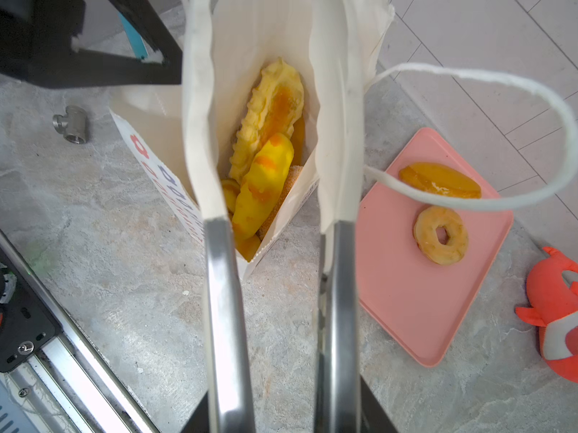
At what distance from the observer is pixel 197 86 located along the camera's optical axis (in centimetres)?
8.1

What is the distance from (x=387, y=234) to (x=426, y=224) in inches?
2.84

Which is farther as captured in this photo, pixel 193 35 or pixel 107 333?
pixel 107 333

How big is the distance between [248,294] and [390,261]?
0.259 metres

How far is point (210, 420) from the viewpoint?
5.7 cm

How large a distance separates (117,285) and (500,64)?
2.314 feet

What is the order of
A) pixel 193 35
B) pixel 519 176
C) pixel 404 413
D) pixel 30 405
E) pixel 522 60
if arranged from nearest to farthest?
pixel 193 35 < pixel 30 405 < pixel 404 413 < pixel 522 60 < pixel 519 176

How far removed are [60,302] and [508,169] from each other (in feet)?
2.686

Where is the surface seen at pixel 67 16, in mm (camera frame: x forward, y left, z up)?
(100, 87, 73)

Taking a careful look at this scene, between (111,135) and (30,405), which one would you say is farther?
(111,135)

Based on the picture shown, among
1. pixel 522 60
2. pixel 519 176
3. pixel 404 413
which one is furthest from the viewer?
pixel 519 176

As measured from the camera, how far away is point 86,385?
0.303 m

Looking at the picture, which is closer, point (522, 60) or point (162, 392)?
point (162, 392)

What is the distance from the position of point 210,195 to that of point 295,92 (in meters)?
0.256

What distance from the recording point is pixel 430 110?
1.858 ft

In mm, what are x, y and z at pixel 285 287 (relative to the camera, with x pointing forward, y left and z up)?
(393, 6, -110)

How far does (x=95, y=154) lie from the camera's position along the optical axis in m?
0.387

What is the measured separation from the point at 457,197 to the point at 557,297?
248 mm

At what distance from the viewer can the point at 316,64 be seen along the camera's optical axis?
0.084 meters

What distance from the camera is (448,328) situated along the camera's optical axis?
429 mm

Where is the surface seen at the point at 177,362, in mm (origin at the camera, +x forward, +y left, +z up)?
(333, 159, -195)

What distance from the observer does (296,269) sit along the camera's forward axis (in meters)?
0.404

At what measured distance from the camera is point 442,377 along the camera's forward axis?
16.02 inches
